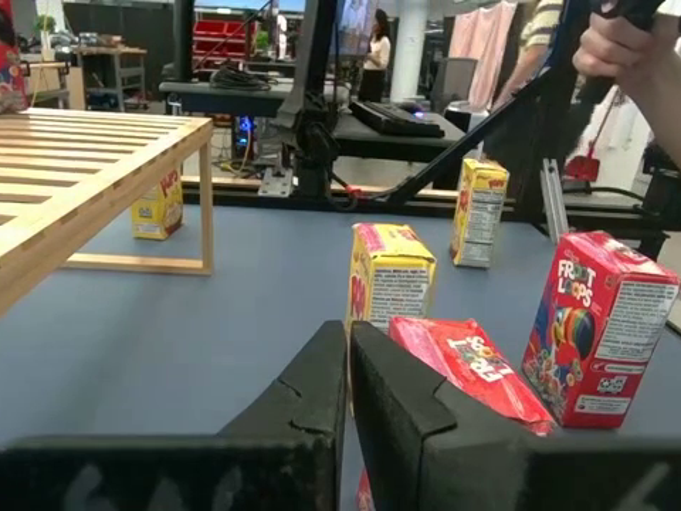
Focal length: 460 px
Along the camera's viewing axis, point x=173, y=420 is 12.0 in out.
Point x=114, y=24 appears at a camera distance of 175.9 in.
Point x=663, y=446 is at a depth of 1.5 in.
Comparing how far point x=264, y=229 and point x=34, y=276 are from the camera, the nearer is point x=34, y=276.
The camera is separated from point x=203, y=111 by 45.1 in.
